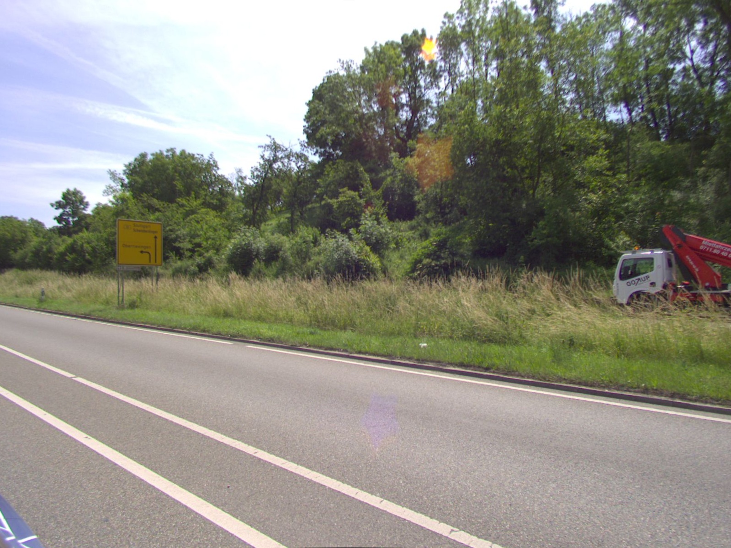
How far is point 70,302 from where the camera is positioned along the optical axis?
2539 centimetres

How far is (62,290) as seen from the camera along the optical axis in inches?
1181

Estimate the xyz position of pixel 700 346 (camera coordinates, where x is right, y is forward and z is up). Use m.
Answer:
(4.92, 6.86, -1.04)

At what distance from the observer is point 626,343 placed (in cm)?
757

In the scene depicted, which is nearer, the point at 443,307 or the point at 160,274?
the point at 443,307

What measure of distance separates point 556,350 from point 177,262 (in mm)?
39951

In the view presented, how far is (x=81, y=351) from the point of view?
9.58 m

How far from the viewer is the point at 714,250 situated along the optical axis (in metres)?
14.3

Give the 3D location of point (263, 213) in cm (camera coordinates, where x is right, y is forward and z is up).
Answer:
(-1093, 4855, 632)

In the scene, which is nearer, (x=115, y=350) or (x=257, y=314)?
(x=115, y=350)

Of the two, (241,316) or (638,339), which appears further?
(241,316)

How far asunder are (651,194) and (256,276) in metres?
23.4

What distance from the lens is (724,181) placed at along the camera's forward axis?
94.5ft

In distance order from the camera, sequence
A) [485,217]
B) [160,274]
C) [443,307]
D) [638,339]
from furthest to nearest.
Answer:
[160,274], [485,217], [443,307], [638,339]

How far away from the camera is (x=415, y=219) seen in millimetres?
40305

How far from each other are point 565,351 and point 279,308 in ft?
27.9

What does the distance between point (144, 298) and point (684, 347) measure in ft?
62.5

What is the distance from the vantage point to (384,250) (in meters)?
28.9

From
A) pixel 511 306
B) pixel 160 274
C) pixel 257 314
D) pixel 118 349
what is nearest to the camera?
pixel 511 306

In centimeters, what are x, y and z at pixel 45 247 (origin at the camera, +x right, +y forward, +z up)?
(-4428, 6170, 357)

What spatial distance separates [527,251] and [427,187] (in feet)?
86.6

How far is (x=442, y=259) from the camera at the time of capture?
23281mm

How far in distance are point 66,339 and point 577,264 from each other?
22628mm
